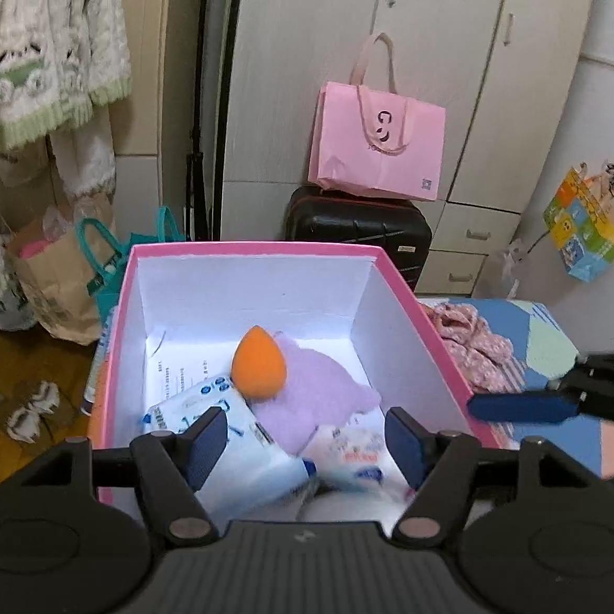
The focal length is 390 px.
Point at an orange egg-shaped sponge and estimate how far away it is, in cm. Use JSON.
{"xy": [258, 367], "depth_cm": 27.7}
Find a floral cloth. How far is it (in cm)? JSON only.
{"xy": [470, 341], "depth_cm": 38.6}
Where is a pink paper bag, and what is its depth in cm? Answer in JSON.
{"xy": [378, 142], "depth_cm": 85.8}
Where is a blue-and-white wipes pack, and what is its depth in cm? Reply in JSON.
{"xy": [250, 459], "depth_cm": 21.6}
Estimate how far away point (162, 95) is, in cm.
88.7
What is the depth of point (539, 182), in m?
1.109
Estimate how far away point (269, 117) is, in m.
0.886
